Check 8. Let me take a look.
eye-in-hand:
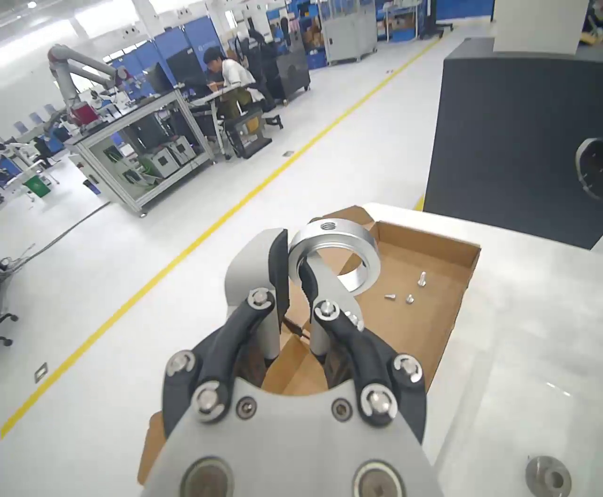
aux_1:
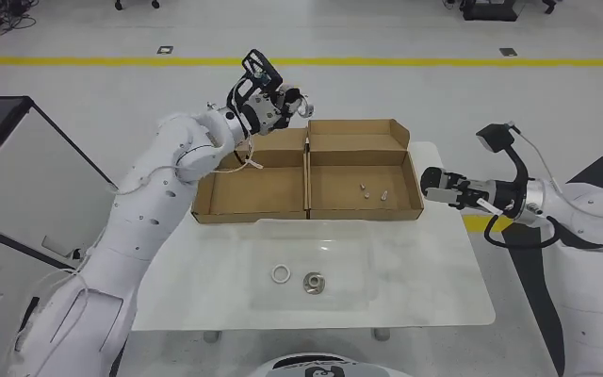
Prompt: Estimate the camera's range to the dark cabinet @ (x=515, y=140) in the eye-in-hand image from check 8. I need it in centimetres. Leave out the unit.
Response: 81

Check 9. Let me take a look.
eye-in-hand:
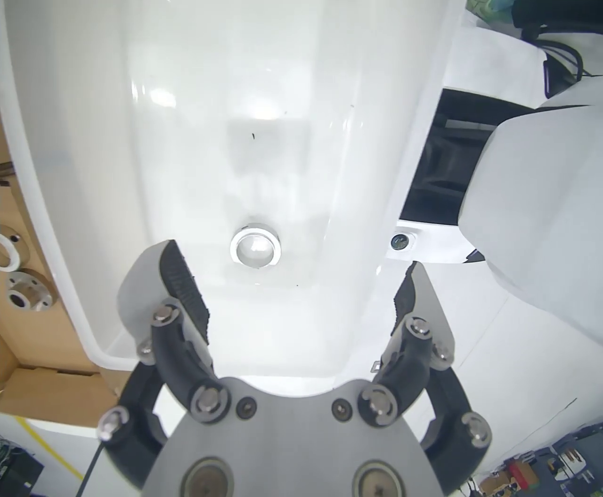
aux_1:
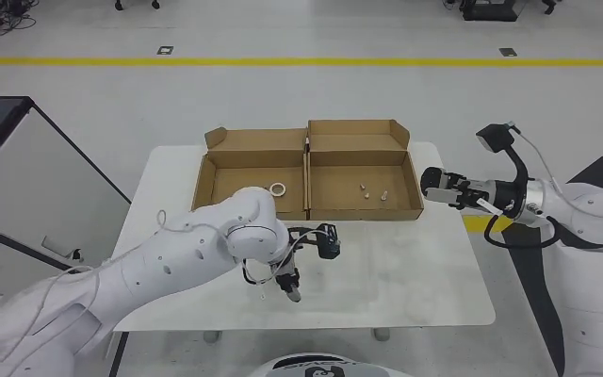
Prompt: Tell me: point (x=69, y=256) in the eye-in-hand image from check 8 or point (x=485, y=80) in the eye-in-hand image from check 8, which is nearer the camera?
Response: point (x=485, y=80) in the eye-in-hand image from check 8

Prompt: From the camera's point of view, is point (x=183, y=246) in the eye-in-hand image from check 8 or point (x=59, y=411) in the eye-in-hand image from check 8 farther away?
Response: point (x=183, y=246) in the eye-in-hand image from check 8

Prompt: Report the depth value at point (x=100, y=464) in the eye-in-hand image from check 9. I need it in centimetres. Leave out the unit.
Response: 54

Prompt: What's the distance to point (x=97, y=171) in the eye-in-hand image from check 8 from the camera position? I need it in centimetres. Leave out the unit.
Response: 214

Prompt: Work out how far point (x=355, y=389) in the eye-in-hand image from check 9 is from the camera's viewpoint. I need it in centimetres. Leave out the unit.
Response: 6

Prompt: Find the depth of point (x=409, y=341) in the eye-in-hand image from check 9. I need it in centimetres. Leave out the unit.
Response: 8

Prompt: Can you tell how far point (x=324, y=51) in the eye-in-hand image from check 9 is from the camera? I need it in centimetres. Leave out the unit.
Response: 16

